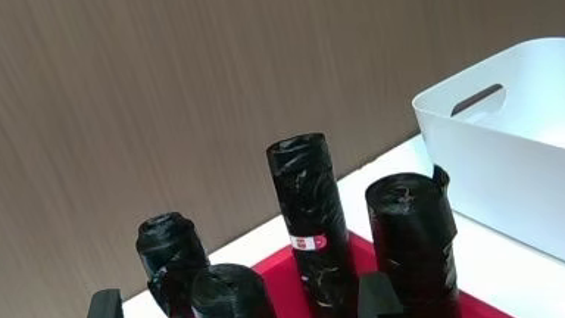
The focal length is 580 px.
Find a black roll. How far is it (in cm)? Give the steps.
Location: (300, 162)
Endpoints: (294, 246), (348, 233)
Span in the image = √((348 - 294)² + (246 - 233)²) = 56 px
Actual span ≈ 4.3 cm
Distance = focal length · actual span / span in the image = 580 · 4.3 / 56 = 44.5 cm
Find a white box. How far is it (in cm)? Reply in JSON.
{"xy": [562, 158], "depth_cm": 41.7}
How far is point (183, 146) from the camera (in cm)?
59.4
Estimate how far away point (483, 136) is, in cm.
48.0
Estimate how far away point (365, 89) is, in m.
0.689
